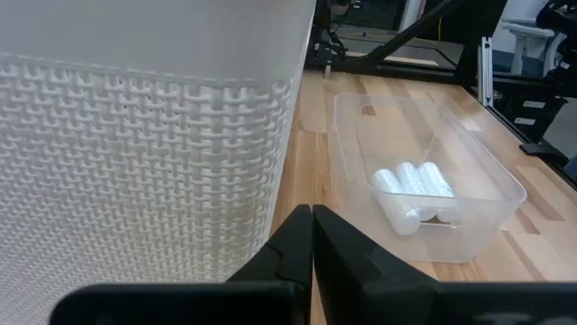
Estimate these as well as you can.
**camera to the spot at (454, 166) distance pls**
42.8 centimeters

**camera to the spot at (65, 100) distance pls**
10.9 centimeters

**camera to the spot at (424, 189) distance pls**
35.0 centimeters

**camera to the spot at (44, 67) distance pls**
10.3 centimeters

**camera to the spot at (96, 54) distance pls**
10.0 centimeters

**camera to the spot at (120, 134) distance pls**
11.5 centimeters

